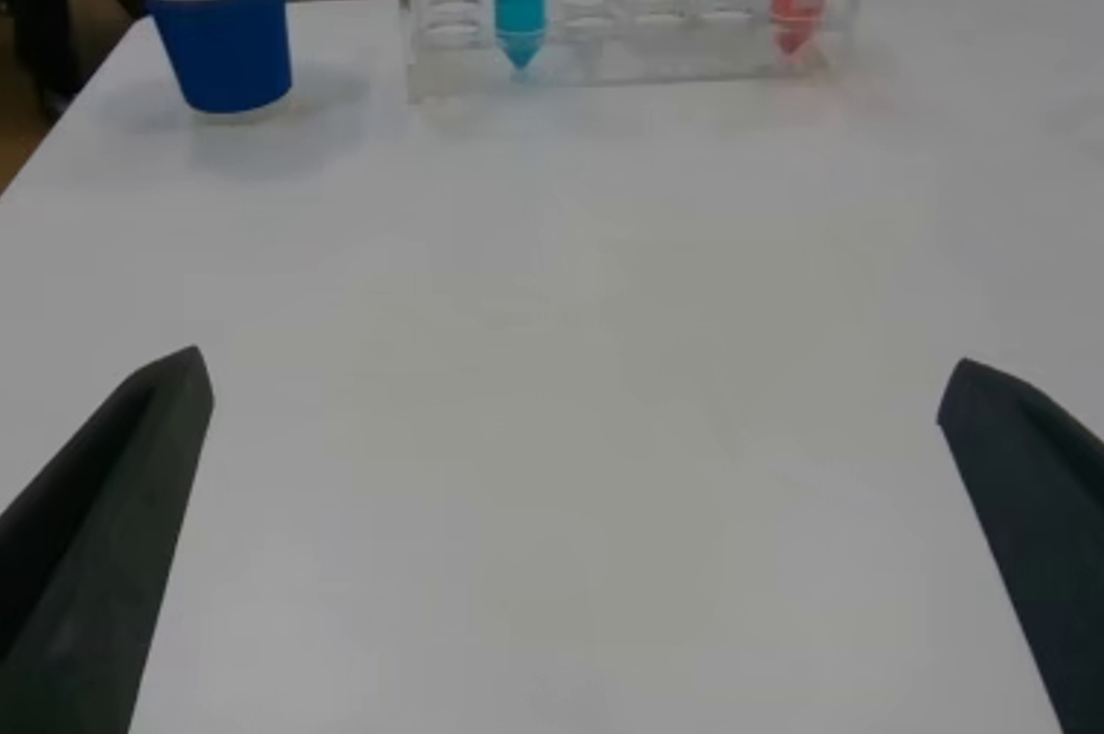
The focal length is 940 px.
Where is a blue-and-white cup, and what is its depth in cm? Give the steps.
Location: (228, 45)
Edges: (156, 21), (283, 5)
Size in pixels = √((283 - 156)² + (21 - 5)²) = 128 px
True size ≈ 6.3 cm
Distance from the camera = focal length · true size / size in pixels = 940 · 6.3 / 128 = 46.3 cm
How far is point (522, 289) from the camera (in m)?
0.380
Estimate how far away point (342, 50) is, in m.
0.567
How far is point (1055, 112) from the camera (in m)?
0.470
